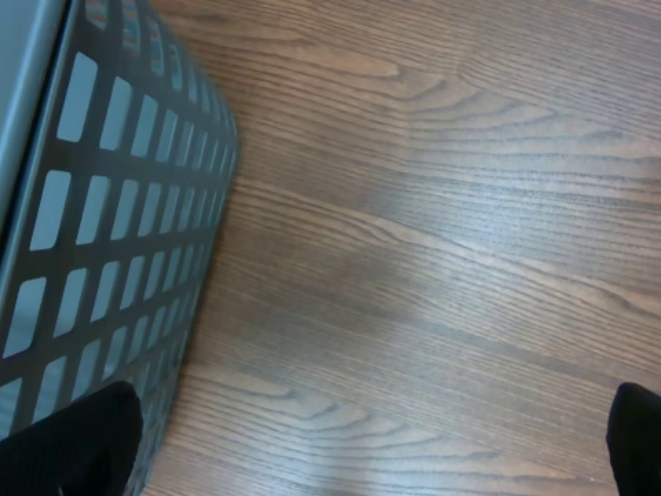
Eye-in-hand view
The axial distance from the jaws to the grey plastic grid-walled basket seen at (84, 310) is 7.9 centimetres.
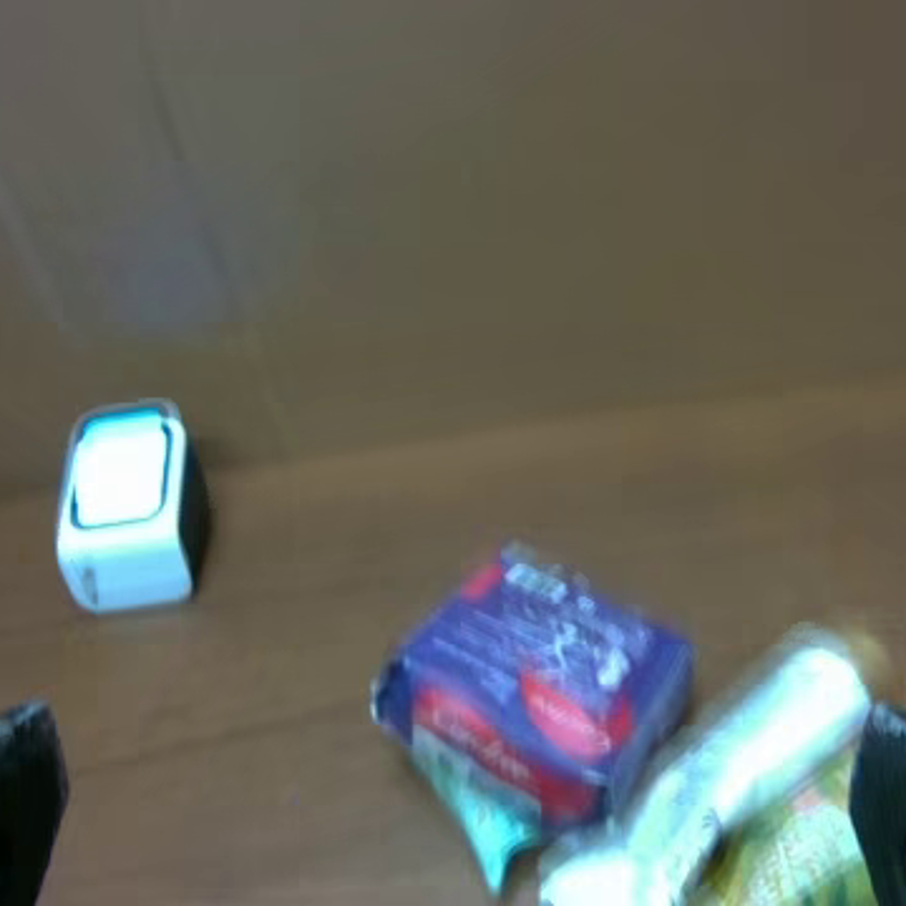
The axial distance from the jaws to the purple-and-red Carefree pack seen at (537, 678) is 24.4 centimetres.
